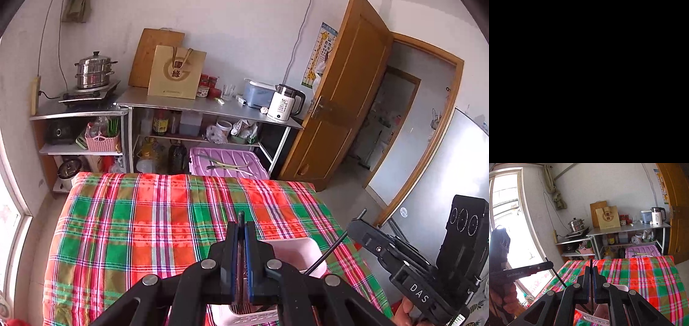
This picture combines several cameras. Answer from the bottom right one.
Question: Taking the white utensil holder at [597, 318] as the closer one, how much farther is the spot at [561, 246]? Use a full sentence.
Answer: The difference in camera distance, the spot at [561, 246] minus the white utensil holder at [597, 318], is 142.4 centimeters.

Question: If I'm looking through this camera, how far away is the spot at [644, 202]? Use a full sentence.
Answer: Judging by eye, the spot at [644, 202] is 104.9 centimeters from the camera.

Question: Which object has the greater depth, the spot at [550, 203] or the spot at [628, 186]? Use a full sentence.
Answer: Comparing how far the spot at [550, 203] and the spot at [628, 186] are from the camera, the farther is the spot at [550, 203].

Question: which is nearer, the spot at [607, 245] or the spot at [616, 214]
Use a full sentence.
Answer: From the camera's viewpoint, the closer of the spot at [607, 245] and the spot at [616, 214] is the spot at [616, 214].

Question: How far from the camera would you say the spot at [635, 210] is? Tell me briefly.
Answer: The depth of the spot at [635, 210] is 117.0 centimeters.

